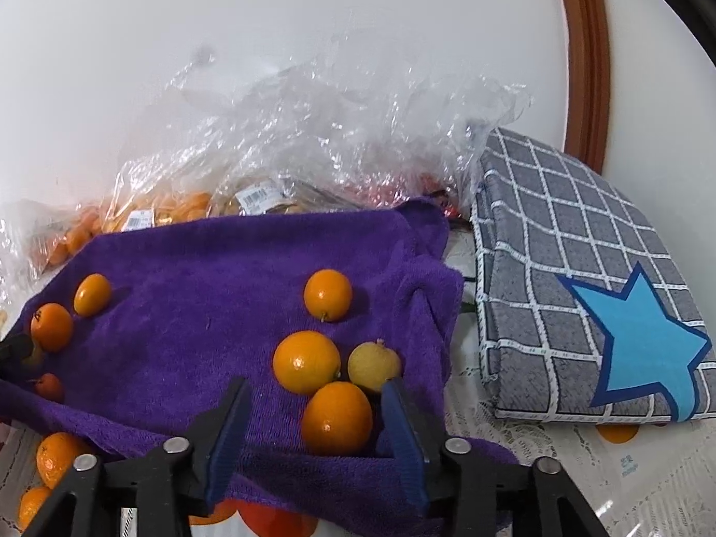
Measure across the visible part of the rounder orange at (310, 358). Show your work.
Real size ~ 3.5 cm
Edges: (277, 379), (334, 343)
Size in the image = sqrt((334 - 277)**2 + (379 - 343)**2) = 67 px
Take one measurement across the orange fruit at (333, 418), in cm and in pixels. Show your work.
Real size ~ 3.1 cm
Edges: (302, 418), (373, 418)
Size in the image = 373 - 302 = 71 px
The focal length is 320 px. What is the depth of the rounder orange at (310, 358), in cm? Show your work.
Depth = focal length * real size / size in the image = 320 * 3.5 / 67 = 16.7 cm
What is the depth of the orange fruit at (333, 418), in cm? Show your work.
Depth = focal length * real size / size in the image = 320 * 3.1 / 71 = 14.0 cm
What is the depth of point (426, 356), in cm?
14.2
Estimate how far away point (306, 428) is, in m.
0.134
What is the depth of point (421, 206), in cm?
25.6
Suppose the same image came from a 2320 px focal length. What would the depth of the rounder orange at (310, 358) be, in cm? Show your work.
Depth = focal length * real size / size in the image = 2320 * 3.5 / 67 = 121.2 cm
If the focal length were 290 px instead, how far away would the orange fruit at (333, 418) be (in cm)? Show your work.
Depth = focal length * real size / size in the image = 290 * 3.1 / 71 = 12.7 cm
